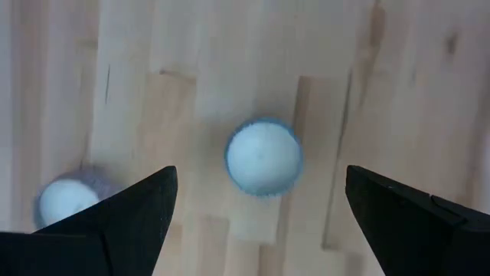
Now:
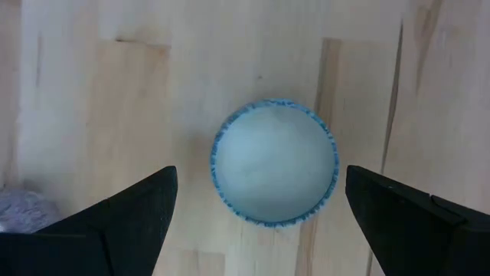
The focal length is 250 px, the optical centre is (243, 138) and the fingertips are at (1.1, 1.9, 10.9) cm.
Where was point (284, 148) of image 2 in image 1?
[271, 147]
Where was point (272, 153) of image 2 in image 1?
[263, 150]
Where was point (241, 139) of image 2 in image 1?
[244, 142]
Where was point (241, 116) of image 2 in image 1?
[245, 128]
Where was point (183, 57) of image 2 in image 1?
[205, 85]
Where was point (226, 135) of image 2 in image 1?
[234, 139]
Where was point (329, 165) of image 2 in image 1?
[297, 157]
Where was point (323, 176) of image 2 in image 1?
[293, 164]
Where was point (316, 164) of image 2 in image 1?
[289, 157]
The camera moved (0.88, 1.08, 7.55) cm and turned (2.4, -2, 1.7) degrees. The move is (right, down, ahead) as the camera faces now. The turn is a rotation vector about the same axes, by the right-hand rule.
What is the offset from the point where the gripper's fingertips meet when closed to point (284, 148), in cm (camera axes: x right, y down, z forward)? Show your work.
Same point in image 1: (271, 147)
Lens distortion: small
Without the rotation = (271, 147) rotated by (-2.4, 2, -1.7) degrees = (280, 157)
Parallax in y = 157 − 148 = 9 px, too small to triangulate
Depth ≈ 11.9 cm
Right of the camera = (x − centre x) × depth ÷ focal length = (284 − 243) × 11.9 ÷ 250 = 2.0 cm
Down from the camera = (y − centre y) × depth ÷ focal length = (148 − 138) × 11.9 ÷ 250 = 0.5 cm
From the fingertips = (right, down, depth) − fingertips = (2.0, 0.5, 11.9) − (1.1, 1.9, 10.9) = (0.9, -1.4, 1.0) cm
Between the fingers? maybe
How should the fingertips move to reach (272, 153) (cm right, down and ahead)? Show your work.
Same point in image 1: (263, 150)
Lens distortion: small
Without the rotation = (263, 150) rotated by (-2.4, 2, -1.7) degrees = (272, 160)
Parallax in y = 160 − 153 = 7 px, too small to triangulate
Depth ≈ 12.0 cm
Right of the camera = (x − centre x) × depth ÷ focal length = (272 − 243) × 12.0 ÷ 250 = 1.4 cm
Down from the camera = (y − centre y) × depth ÷ focal length = (153 − 138) × 12.0 ÷ 250 = 0.7 cm
From the fingertips = (right, down, depth) − fingertips = (1.4, 0.7, 12.0) − (1.1, 1.9, 10.9) = (0.3, -1.2, 1.1) cm
Between the fingers? maybe
